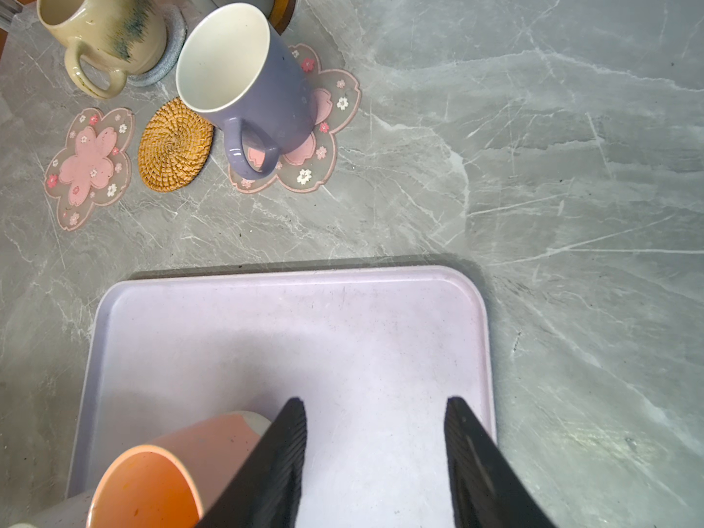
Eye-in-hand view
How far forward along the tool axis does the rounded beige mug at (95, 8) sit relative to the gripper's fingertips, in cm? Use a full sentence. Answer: Along the tool axis, the rounded beige mug at (95, 8) sits beyond the tool tip by 31.1 centimetres.
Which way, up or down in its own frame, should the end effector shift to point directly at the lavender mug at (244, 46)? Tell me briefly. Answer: It's up.
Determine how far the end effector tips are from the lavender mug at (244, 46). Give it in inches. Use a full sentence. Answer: The lavender mug at (244, 46) lies roughly 11.6 inches from the fingertips.
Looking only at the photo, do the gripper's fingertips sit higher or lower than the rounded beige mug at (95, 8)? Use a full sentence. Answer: The gripper's fingertips are lower in the photo.
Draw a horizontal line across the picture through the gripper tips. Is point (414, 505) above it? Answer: No.
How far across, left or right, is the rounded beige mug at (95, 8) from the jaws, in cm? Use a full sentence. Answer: The lateral shift required before the jaws line up with the rounded beige mug at (95, 8) is 27.7 centimetres to the left.
